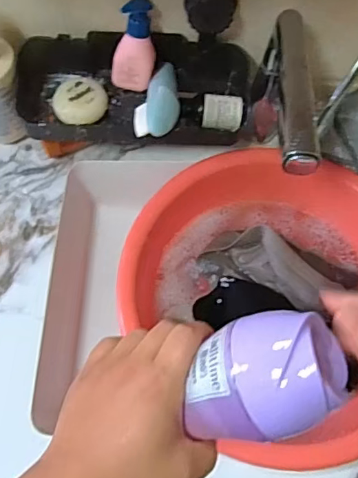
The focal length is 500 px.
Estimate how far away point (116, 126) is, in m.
0.56
